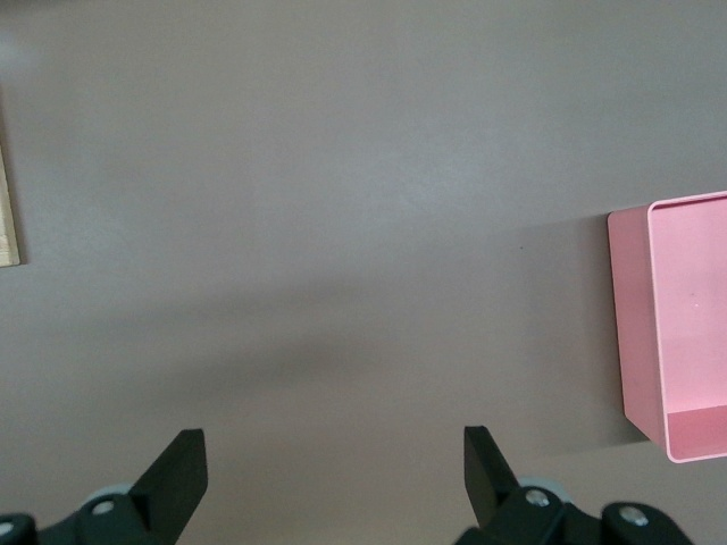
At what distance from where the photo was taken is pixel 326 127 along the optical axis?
0.587 m

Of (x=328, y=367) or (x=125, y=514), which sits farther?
(x=328, y=367)

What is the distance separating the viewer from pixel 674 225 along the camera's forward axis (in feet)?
1.975

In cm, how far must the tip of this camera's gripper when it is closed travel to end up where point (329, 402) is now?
47.4

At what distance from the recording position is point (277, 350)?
0.612 meters

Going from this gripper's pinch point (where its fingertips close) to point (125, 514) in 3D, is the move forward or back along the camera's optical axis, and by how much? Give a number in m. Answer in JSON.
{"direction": "back", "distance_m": 0.063}

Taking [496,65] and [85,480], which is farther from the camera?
[85,480]

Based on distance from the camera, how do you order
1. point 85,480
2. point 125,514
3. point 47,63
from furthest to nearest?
point 85,480
point 47,63
point 125,514

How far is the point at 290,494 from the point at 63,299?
16.55 inches

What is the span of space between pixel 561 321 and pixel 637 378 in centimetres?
11.6

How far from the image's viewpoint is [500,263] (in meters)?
0.607

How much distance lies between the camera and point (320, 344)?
613 millimetres

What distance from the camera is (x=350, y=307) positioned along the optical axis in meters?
0.609

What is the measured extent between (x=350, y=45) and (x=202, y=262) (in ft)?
1.153

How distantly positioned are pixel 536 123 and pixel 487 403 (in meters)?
0.394

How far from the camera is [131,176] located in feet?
1.931

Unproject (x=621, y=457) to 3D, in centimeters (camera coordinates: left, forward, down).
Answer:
(-37.2, 63.4, 26.6)

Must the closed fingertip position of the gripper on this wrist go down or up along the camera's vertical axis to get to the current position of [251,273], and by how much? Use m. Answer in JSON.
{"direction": "up", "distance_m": 0.061}

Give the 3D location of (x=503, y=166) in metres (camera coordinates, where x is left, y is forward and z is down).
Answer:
(-0.187, 0.595, -0.147)

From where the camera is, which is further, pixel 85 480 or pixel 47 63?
pixel 85 480

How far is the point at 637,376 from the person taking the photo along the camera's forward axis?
0.572 metres

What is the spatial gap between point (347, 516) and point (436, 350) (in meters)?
0.277

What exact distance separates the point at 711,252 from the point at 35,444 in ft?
3.243

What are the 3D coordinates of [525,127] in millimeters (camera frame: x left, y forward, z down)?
(-215, 591, -198)

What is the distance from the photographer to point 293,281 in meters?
0.604

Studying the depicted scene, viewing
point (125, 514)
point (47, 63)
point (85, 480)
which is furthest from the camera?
point (85, 480)

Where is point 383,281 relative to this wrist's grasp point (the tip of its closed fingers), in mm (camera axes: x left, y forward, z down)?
(-34, 443, -51)
